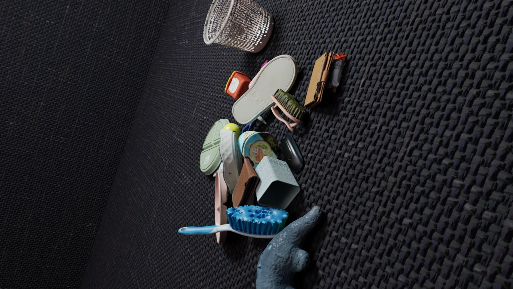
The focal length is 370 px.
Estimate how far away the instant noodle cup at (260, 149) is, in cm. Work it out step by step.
Edge pixels: (238, 147), (277, 147)
True span across the view ≈ 11.7 cm
Apparent span = 277 − 238 = 39 px
Distance = focal length × true span / apparent span = 370 × 11.7 / 39 = 111.0 cm
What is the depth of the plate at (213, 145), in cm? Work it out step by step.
Edge pixels: (219, 119), (207, 175)
True span across the view ≈ 21.8 cm
Apparent span = √((219 − 207)² + (175 − 119)²) = 57 px
Distance = focal length × true span / apparent span = 370 × 21.8 / 57 = 141.5 cm
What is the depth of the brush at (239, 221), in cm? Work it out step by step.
Edge pixels: (181, 227), (280, 231)
True span across the view ≈ 26.1 cm
Apparent span = √((280 − 181)² + (231 − 227)²) = 99 px
Distance = focal length × true span / apparent span = 370 × 26.1 / 99 = 97.5 cm
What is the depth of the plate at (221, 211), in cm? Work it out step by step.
Edge pixels: (219, 171), (219, 243)
True span across the view ≈ 23.0 cm
Apparent span = 243 − 171 = 72 px
Distance = focal length × true span / apparent span = 370 × 23.0 / 72 = 118.2 cm
